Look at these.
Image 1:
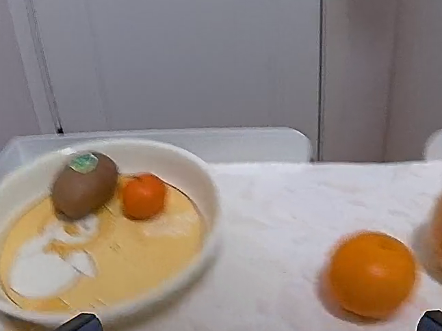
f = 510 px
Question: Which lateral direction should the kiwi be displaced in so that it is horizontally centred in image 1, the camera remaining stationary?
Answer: right

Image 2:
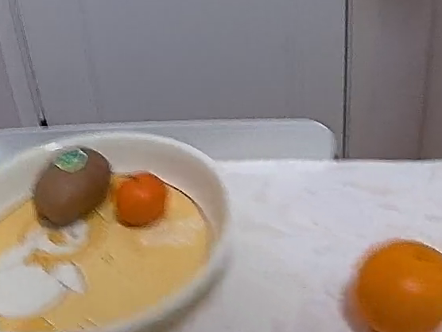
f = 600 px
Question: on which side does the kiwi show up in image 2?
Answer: left

